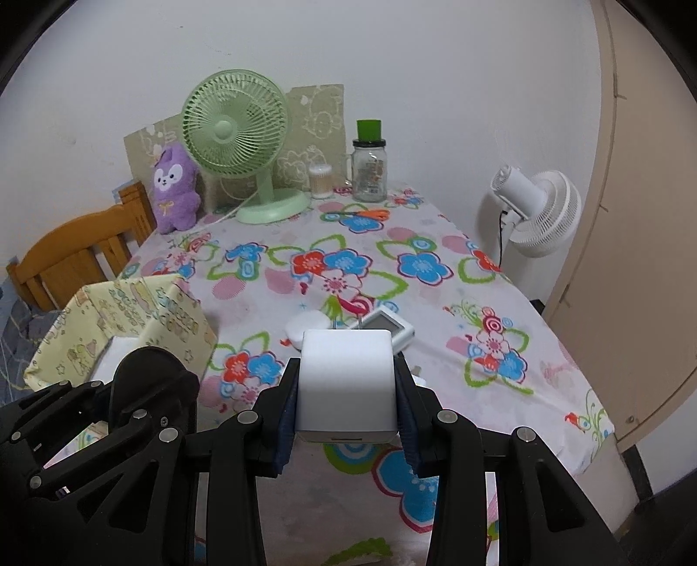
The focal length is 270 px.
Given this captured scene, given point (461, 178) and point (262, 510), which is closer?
point (262, 510)

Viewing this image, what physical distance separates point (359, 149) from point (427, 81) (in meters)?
0.312

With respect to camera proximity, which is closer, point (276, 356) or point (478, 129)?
point (276, 356)

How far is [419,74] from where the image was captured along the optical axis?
0.492 m

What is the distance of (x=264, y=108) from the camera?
0.346m

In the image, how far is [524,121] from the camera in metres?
0.582

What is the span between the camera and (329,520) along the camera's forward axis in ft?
0.482

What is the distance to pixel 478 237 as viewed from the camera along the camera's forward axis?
85.6 cm

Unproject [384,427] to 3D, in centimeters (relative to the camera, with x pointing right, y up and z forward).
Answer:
(1.4, -4.7, 8.9)

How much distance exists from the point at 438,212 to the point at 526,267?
761 millimetres

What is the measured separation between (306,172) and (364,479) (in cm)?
66.6

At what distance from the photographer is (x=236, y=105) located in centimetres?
33.4

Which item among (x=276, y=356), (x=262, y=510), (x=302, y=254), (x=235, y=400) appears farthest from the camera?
(x=302, y=254)

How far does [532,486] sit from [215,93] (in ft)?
1.823

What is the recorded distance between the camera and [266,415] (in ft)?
0.257

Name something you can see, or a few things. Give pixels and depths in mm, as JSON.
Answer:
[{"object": "large white charger block", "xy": [346, 383], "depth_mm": 99}]

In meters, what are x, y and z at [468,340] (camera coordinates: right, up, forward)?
(0.134, -0.046, 0.269)

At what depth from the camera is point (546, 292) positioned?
43.73 inches
